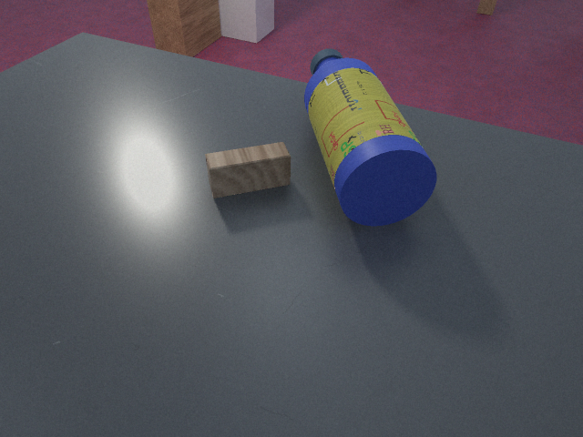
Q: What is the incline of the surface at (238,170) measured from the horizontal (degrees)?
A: 90
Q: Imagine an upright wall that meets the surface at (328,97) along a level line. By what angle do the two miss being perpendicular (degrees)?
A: 46
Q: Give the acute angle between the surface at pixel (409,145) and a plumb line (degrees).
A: 71
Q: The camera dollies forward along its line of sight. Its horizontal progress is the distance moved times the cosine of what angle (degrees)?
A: 44
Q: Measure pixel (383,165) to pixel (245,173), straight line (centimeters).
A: 9
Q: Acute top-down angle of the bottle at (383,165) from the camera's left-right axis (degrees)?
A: 81
